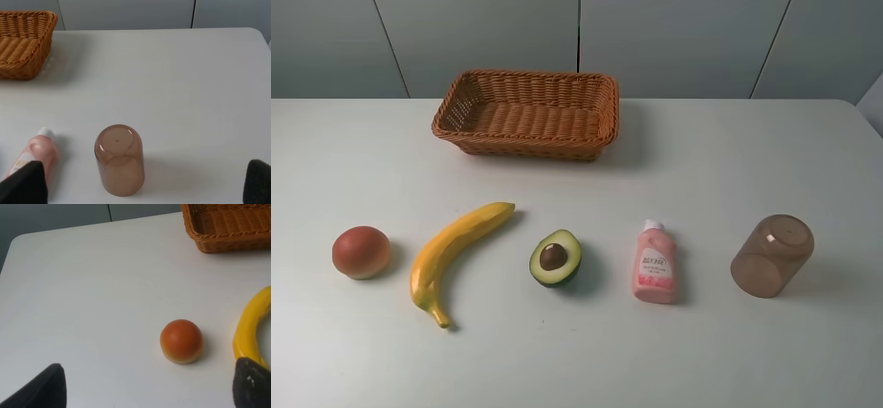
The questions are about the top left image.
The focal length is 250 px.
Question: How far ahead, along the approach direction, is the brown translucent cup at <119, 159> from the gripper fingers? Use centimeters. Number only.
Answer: 16.1

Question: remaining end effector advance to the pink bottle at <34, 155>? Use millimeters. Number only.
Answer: 221

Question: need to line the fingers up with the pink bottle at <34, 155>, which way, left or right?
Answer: left

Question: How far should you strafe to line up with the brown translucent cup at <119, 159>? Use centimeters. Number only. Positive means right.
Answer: -2.2

